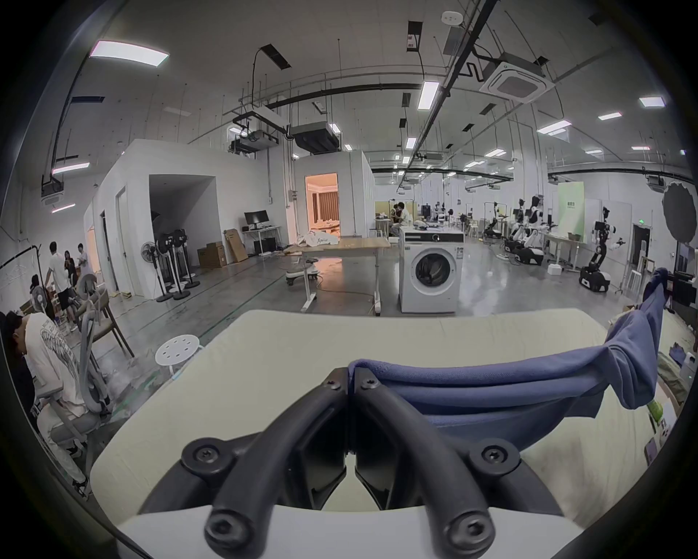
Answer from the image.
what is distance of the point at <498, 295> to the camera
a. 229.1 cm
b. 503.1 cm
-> a
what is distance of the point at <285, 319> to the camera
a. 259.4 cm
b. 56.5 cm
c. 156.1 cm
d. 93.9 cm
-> d
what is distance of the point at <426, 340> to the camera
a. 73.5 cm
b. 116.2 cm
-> a
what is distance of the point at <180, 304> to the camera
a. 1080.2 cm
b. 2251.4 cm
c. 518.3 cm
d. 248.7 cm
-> d
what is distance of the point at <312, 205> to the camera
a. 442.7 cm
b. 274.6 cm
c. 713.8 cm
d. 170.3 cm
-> c
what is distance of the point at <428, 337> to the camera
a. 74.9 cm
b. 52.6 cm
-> a
